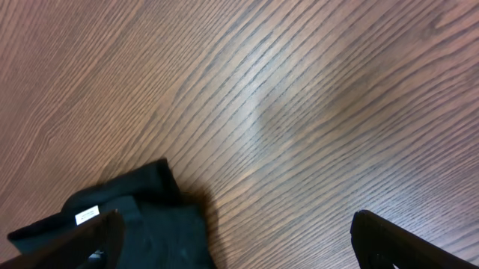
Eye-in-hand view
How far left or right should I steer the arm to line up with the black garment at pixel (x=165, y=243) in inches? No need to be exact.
Left: 3 in.
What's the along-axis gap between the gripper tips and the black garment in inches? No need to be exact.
5 in.
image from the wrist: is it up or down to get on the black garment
Down.
